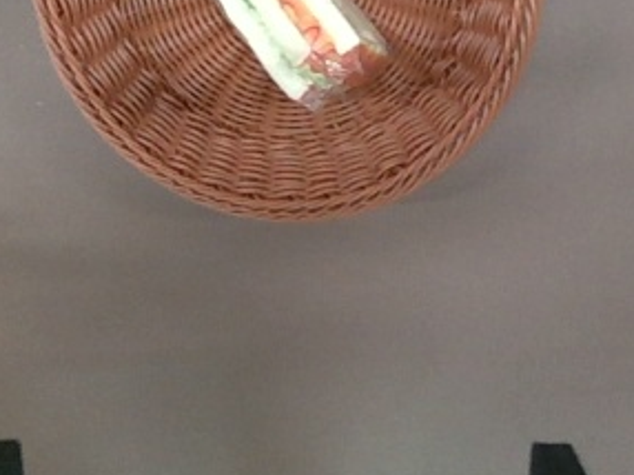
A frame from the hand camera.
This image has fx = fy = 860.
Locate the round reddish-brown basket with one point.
142,103

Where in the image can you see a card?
not in this picture

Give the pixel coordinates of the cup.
no cup in view

